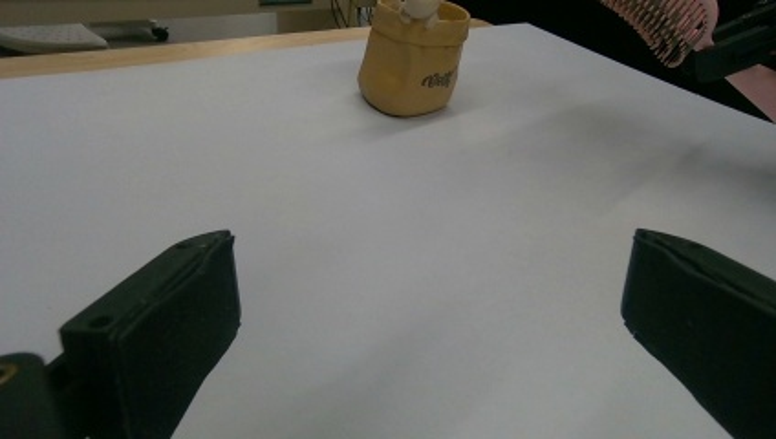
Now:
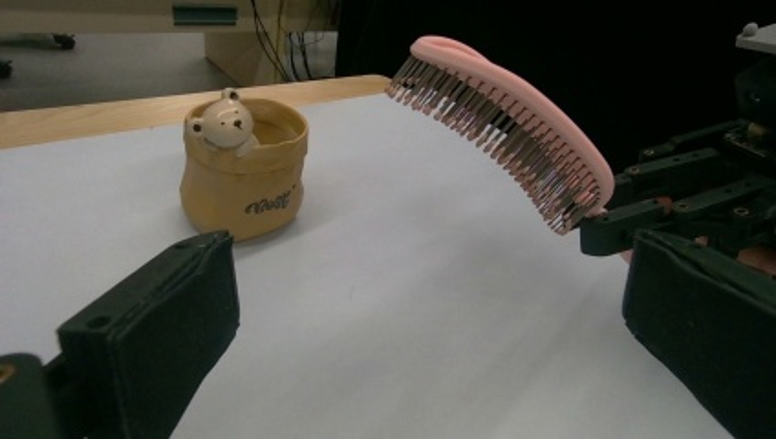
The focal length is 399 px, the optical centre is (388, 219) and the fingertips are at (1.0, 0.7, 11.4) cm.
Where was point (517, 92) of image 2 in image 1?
out of view
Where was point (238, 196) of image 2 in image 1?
[419, 68]
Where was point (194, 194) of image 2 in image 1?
[378, 73]
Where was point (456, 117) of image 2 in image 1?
out of view
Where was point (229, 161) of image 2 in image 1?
[418, 33]
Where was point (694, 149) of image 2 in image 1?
out of view
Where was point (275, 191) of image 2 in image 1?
[445, 67]
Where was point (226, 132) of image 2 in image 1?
[424, 0]
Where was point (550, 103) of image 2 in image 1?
out of view
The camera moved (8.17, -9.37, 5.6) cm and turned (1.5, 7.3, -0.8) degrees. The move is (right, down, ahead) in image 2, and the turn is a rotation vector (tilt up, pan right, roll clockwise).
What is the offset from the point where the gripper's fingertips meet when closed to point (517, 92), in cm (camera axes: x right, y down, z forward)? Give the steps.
Match in image 1: out of view, so can't triangulate
Depth by eye ≈ 16.4 cm
Right of the camera = (x - centre x) * depth / focal length = (517 - 388) * 16.4 / 399 = 5.3 cm
Down from the camera = (y - centre y) * depth / focal length = (92 - 219) * 16.4 / 399 = -5.2 cm
Offset = (right, down, depth) - fingertips = (5.3, -5.2, 16.4) - (1.0, 0.7, 11.4) = (4.3, -5.9, 5.0) cm
Is that point where the fingertips would close? no
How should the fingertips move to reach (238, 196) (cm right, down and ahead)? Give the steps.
Match in image 1: (419, 68)
Lens distortion: small
Without the rotation = (419, 68) rotated by (-1.5, -7.3, 0.8) degrees = (370, 80)
Parallax in x = 370 - 238 = 132 px
Pixels from centre = 370 - 388 = -18 px
Depth = (focal length * move right - pixels from centre * move ahead) / parallax = (399 * 8.17 - (-18) * 5.6) / 132 = (3259.83 - (-100.8)) / 132 = 3360.63 / 132 = 25.5 cm
Right of the camera = (x - centre x) * depth / focal length = (238 - 388) * 25.5 / 399 = -9.6 cm
Down from the camera = (y - centre y) * depth / focal length = (196 - 219) * 25.5 / 399 = -1.5 cm
Offset = (right, down, depth) - fingertips = (-9.6, -1.5, 25.5) - (1.0, 0.7, 11.4) = (-10.6, -2.2, 14.1) cm
Is that point where the fingertips would close? no
